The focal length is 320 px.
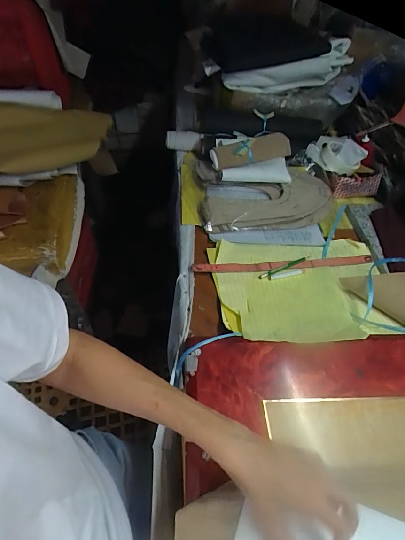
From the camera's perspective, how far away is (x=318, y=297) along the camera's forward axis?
592mm

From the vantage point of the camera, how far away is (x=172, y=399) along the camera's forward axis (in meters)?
0.341

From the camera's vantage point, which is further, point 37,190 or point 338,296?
point 37,190

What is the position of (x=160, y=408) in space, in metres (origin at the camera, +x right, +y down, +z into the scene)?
(-0.043, 0.142, 0.333)

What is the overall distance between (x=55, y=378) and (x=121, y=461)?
19.8 centimetres

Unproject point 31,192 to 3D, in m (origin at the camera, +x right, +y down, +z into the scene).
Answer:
(-0.400, -0.182, 0.758)

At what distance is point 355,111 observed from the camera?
40.60 inches

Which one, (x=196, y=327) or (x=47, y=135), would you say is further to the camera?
(x=47, y=135)

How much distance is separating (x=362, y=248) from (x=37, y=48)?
101.5 centimetres

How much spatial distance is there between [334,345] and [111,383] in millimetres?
331

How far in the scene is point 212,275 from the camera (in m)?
0.607

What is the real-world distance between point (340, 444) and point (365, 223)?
0.526 metres

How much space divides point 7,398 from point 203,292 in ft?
1.197

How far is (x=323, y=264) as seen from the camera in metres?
0.663

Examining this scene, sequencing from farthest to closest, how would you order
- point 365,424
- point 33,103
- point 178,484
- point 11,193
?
point 33,103, point 11,193, point 178,484, point 365,424

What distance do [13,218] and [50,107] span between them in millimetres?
336

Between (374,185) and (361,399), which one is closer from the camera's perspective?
(361,399)

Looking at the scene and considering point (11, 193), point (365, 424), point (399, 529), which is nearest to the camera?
point (399, 529)

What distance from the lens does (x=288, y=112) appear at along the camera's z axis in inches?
37.22

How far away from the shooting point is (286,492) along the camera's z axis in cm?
30.7

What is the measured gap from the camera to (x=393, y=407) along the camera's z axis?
43.7 centimetres

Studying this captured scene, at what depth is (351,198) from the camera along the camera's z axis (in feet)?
2.772

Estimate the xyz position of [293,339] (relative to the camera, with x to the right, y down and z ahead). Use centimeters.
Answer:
(14.0, 10.6, 49.7)
